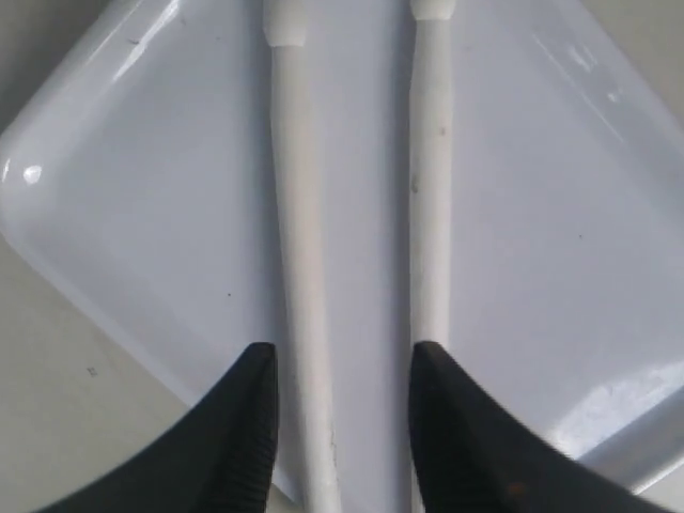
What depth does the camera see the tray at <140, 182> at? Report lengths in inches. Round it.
The depth is 8 in.
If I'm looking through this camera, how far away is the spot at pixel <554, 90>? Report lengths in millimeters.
I'd estimate 177 mm.
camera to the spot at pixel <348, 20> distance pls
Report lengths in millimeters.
Depth: 175 mm.
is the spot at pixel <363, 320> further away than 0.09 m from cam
yes
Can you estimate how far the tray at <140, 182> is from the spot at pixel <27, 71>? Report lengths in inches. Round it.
The distance is about 2 in.
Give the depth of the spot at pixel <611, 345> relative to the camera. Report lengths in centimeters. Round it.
Somewhere near 20 cm.
